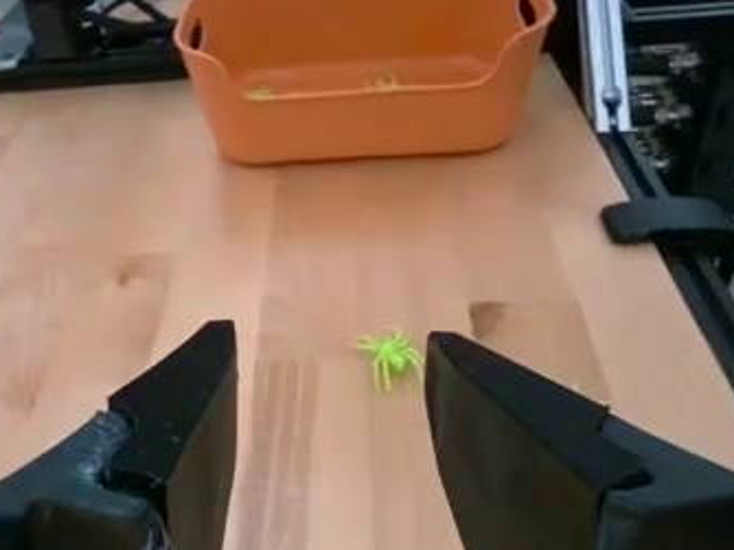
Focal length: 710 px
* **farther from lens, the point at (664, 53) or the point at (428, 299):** point at (664, 53)
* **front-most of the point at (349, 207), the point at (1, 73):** point at (349, 207)
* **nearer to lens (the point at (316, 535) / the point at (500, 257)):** point at (316, 535)
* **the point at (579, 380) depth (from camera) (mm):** 299
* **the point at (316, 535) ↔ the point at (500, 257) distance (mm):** 169
